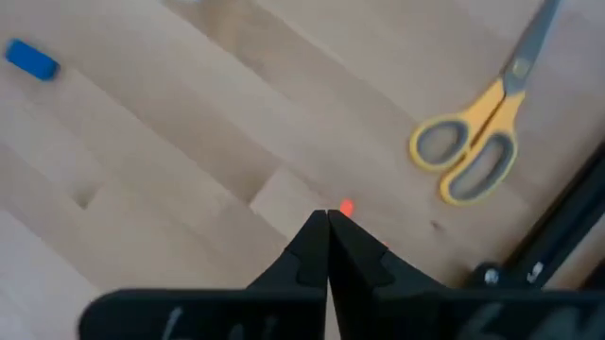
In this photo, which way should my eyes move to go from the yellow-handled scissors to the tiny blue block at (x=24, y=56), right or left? left
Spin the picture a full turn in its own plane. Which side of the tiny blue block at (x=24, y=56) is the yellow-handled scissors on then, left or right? right
